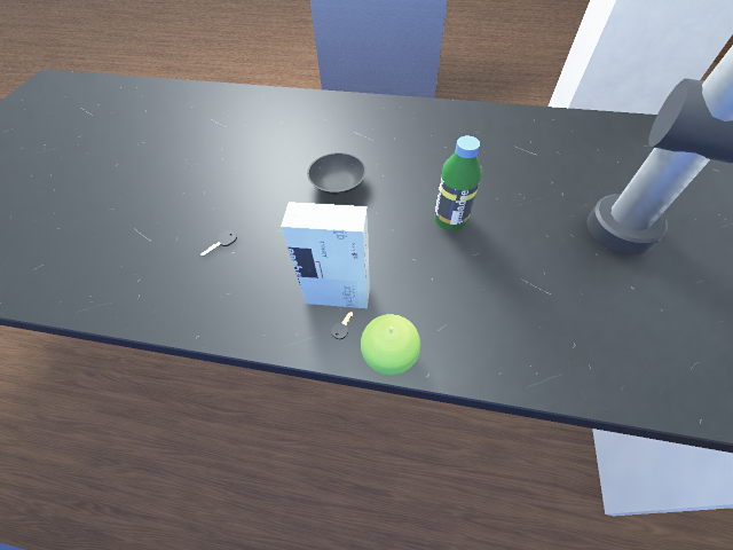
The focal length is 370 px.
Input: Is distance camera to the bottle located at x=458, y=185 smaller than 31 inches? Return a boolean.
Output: True
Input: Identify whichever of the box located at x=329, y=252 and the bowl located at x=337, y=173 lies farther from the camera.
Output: The bowl
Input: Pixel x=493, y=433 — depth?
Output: Approx. 41.3 inches
